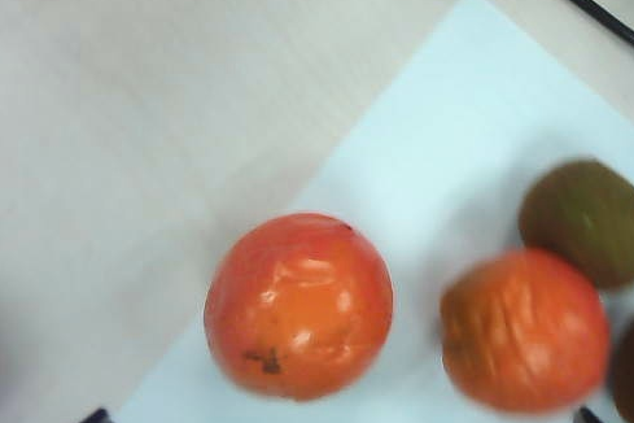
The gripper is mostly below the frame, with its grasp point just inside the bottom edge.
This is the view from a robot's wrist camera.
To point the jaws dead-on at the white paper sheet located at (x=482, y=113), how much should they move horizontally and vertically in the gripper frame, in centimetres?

5.0 cm to the right and 5.3 cm down.

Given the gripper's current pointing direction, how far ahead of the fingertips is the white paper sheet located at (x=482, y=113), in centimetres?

23.5 cm.

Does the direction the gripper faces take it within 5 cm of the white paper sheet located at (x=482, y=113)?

No.

